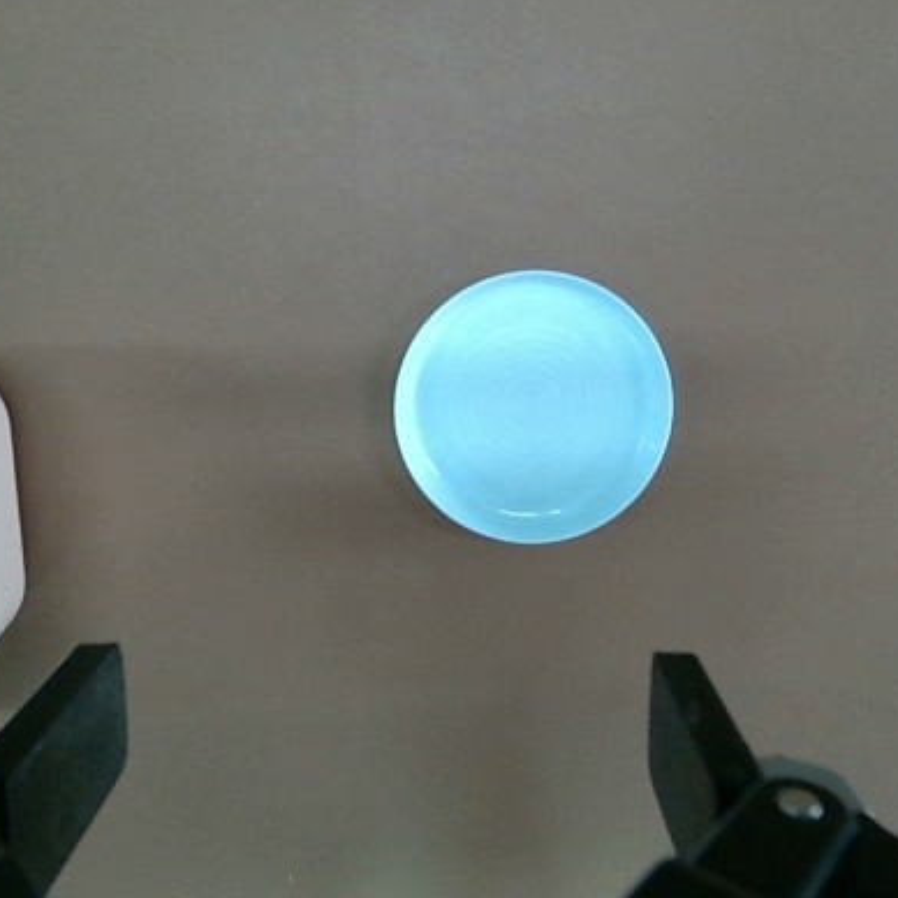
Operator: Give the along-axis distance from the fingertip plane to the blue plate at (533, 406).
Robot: 17.3 in
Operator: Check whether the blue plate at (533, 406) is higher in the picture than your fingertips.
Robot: yep
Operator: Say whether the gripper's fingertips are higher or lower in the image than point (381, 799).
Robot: higher
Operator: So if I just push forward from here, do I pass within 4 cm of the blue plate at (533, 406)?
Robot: nope
